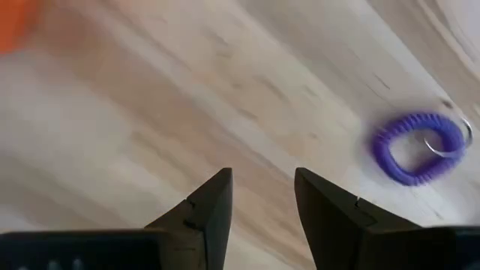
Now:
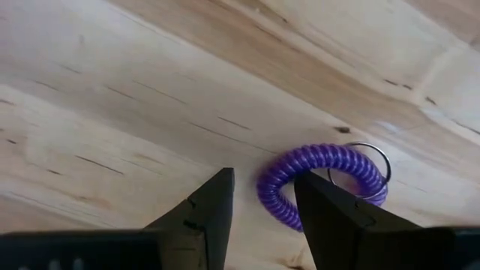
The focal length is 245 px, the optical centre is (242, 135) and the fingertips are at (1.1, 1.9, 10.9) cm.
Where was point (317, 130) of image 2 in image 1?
[430, 100]
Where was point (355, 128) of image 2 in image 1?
[455, 104]
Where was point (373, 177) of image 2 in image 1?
[455, 140]
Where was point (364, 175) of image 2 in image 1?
[448, 138]
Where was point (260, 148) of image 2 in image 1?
[390, 105]
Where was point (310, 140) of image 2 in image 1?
[423, 106]
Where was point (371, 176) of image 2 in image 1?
[453, 140]
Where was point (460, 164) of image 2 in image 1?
out of view
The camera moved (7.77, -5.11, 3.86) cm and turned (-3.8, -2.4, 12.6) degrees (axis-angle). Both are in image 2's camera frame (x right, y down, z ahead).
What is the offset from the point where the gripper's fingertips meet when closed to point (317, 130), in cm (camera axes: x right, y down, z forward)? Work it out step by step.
In image 1: (430, 100)
Lens distortion: small
With the camera's turn undone = (430, 100) rotated by (3.8, 2.4, -12.6) degrees = (436, 38)
Shift in x = 436 - 317 = 119 px
Pixels from centre = 436 - 242 = 194 px
Depth = (focal length · move right - pixels from centre · move ahead) / shift = (245 · 7.77 - 194 · 3.86) / 119 = (1903.65 - 748.84) / 119 = 1154.81 / 119 = 9.7 cm
Right of the camera = (x - centre x) · depth / focal length = (317 - 242) · 9.7 / 245 = 3.0 cm
Down from the camera = (y - centre y) · depth / focal length = (130 - 135) · 9.7 / 245 = -0.2 cm
From the fingertips = (right, down, depth) - fingertips = (3.0, -0.2, 9.7) - (1.1, 1.9, 10.9) = (1.9, -2.1, -1.2) cm
Is that point where the fingertips would close? no
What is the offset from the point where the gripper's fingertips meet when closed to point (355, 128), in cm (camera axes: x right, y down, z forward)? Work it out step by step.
In image 1: (455, 104)
Lens distortion: small
With the camera's turn undone = (455, 104) rotated by (3.8, 2.4, -12.6) degrees = (463, 36)
Shift in x = 463 - 355 = 108 px
Pixels from centre = 463 - 242 = 221 px
Depth = (focal length · move right - pixels from centre · move ahead) / shift = (245 · 7.77 - 221 · 3.86) / 108 = (1903.65 - 853.06) / 108 = 1050.59 / 108 = 9.7 cm
Right of the camera = (x - centre x) · depth / focal length = (355 - 242) · 9.7 / 245 = 4.5 cm
Down from the camera = (y - centre y) · depth / focal length = (128 - 135) · 9.7 / 245 = -0.3 cm
From the fingertips = (right, down, depth) - fingertips = (4.5, -0.3, 9.7) - (1.1, 1.9, 10.9) = (3.4, -2.2, -1.2) cm
Is that point where the fingertips would close? no
